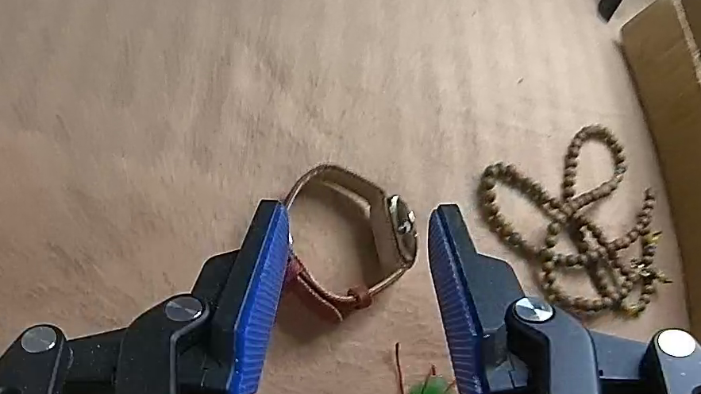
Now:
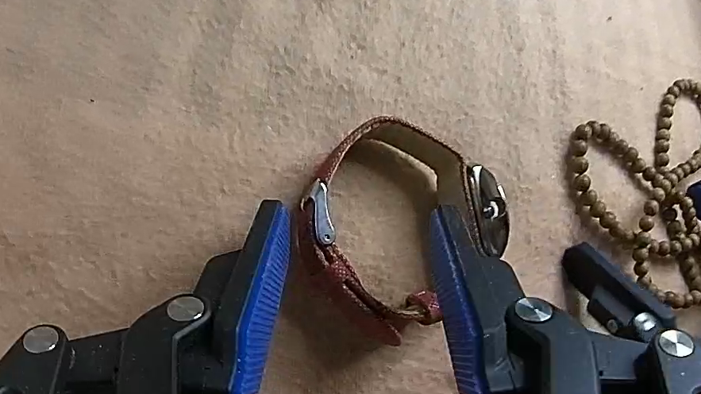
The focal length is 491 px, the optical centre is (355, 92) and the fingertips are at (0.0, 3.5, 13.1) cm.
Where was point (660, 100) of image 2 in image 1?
[568, 144]
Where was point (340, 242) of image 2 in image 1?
[299, 253]
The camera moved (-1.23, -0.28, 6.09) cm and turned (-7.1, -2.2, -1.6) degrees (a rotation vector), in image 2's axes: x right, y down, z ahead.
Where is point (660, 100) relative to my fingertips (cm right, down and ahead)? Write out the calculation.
Match in image 1: (568, 144)
Lens distortion: too large to triangulate
Depth by eye: about 20.4 cm
Right of the camera: about 14.7 cm
Down from the camera: about 0.4 cm
From the fingertips = (right, down, depth) - fingertips = (14.7, 0.4, 20.4) - (0.0, 3.5, 13.1) = (14.7, -3.1, 7.3) cm
Between the fingers? no
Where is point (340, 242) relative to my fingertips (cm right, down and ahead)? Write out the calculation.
Match in image 1: (299, 253)
Lens distortion: too large to triangulate
Depth by eye: about 13.8 cm
Right of the camera: about -0.4 cm
Down from the camera: about 4.4 cm
From the fingertips = (right, down, depth) - fingertips = (-0.4, 4.4, 13.8) - (0.0, 3.5, 13.1) = (-0.4, 0.9, 0.7) cm
Between the fingers? maybe
